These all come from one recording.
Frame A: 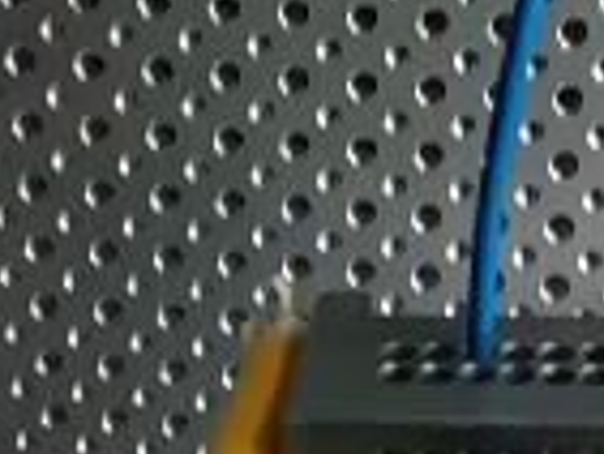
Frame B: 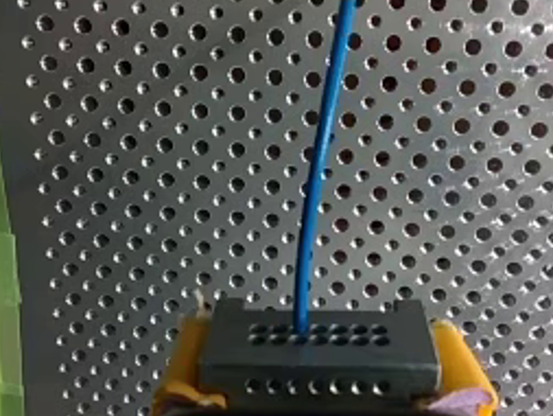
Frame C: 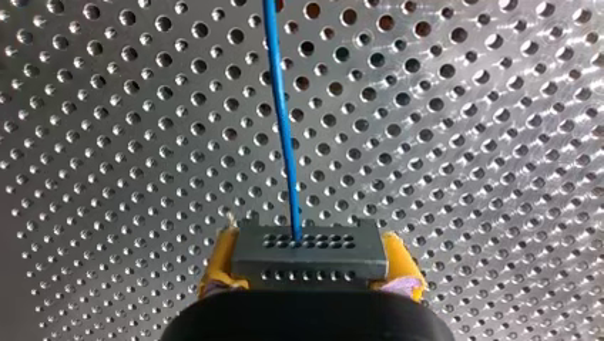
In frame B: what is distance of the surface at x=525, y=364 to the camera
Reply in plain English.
Close to 39.2cm.
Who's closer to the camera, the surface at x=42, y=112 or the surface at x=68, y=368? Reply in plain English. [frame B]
That would be the surface at x=42, y=112.
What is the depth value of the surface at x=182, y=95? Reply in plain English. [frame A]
The surface at x=182, y=95 sits about 38.7cm away.
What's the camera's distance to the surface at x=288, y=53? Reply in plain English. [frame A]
The surface at x=288, y=53 sits about 37.5cm away.
